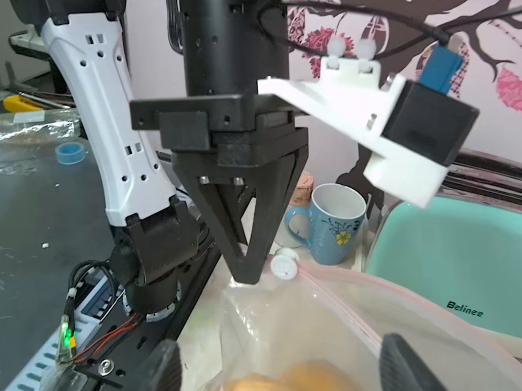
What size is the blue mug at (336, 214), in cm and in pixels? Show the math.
Actual size ≈ 11.3 cm
Edges: (305, 245), (358, 193)
Size in the image = √((358 − 305)² + (245 − 193)²) = 74 px
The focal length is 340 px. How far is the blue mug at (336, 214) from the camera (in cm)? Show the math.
Depth = focal length × actual size / size in the image = 340 × 11.3 / 74 = 51.9 cm
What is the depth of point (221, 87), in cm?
16.7
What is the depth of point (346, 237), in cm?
49.5
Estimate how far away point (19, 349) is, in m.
0.378
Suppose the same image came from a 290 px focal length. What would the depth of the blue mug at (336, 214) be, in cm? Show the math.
Depth = focal length × actual size / size in the image = 290 × 11.3 / 74 = 44.3 cm
